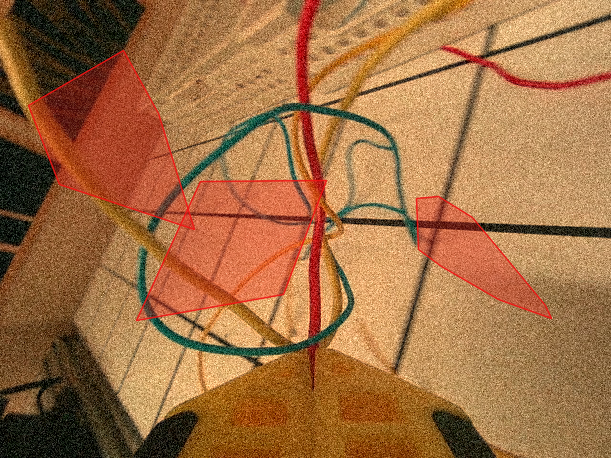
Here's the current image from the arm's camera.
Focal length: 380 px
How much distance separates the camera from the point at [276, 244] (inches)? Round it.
11 inches
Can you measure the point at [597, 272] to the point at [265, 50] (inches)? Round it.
9 inches
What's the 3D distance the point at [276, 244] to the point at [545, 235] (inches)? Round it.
7 inches
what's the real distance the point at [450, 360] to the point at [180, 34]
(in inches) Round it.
20 inches
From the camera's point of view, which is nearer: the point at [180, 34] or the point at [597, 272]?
the point at [597, 272]
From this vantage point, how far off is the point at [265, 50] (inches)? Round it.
10 inches
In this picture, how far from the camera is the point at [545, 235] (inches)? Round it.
6 inches
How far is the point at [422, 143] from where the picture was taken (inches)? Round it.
8 inches
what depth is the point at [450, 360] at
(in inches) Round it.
6 inches
